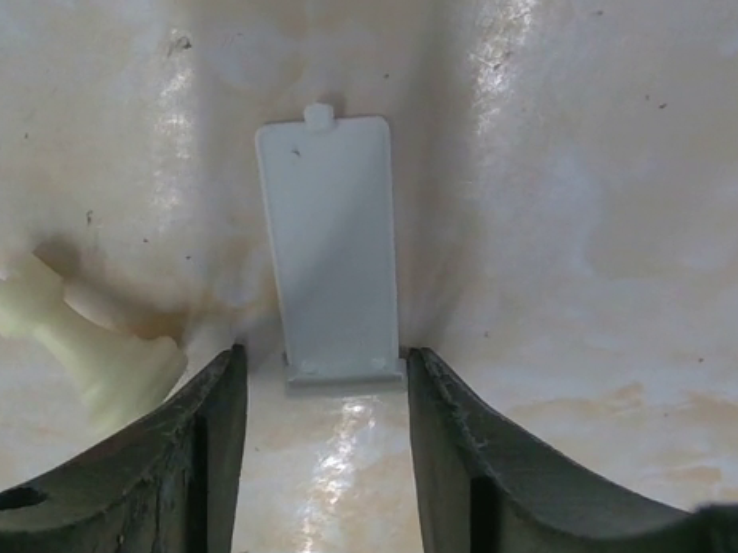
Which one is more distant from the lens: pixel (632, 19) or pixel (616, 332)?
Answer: Looks like pixel (616, 332).
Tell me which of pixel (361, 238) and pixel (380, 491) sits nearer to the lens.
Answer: pixel (361, 238)
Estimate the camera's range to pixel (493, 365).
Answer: It's 15.3 centimeters away.
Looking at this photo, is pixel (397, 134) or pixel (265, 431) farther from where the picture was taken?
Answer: Pixel (265, 431).
